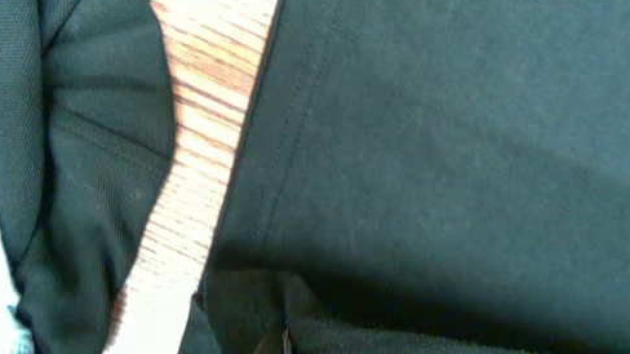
- The surface at (217, 199): more than 26 centimeters from the lens or not?
(A) Yes
(B) No
- B
- Estimate the camera's range to the surface at (260, 229).
(A) 16.0 centimeters
(B) 34.6 centimeters
(C) 7.4 centimeters
(D) 3.4 centimeters
- A
- Of the surface at (91, 180) and the surface at (506, 146), which sits deeper in the scene?
(A) the surface at (91, 180)
(B) the surface at (506, 146)
- B
- Give the depth of the surface at (471, 269) relative to the camera.
(A) 11.3 centimeters
(B) 7.6 centimeters
(C) 16.9 centimeters
- C
- What's the distance between the surface at (260, 229) and the surface at (217, 199)?
(A) 2.0 centimeters
(B) 4.1 centimeters
- A
- Identify whichever of the surface at (509, 94) and the surface at (31, 89) lies farther from the camera.
(A) the surface at (509, 94)
(B) the surface at (31, 89)
- A
- If you measured straight from the surface at (506, 146) to the surface at (91, 180) with a ruler, what would you get?
(A) 8.1 centimeters
(B) 4.2 centimeters
(C) 15.5 centimeters
- C
- How distant is the surface at (31, 89) from the surface at (471, 269)?
(A) 26.7 centimeters
(B) 16.9 centimeters
- B
